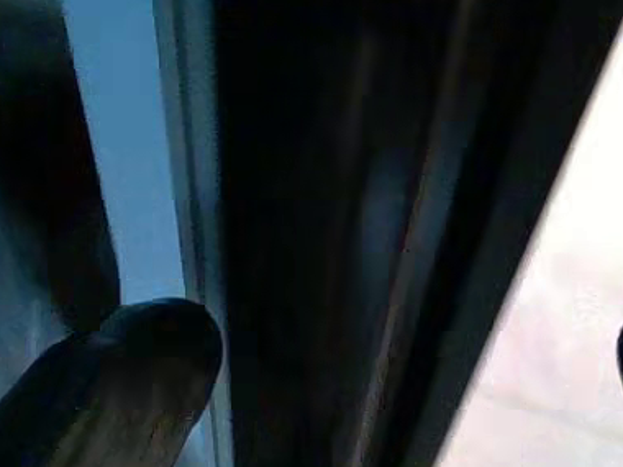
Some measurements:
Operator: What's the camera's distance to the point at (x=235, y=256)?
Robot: 4.2 inches
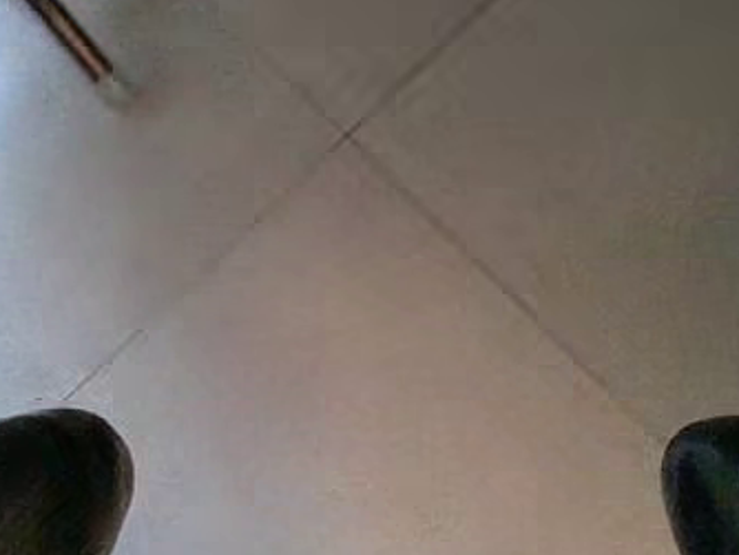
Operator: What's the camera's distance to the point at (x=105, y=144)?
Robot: 28.0 inches
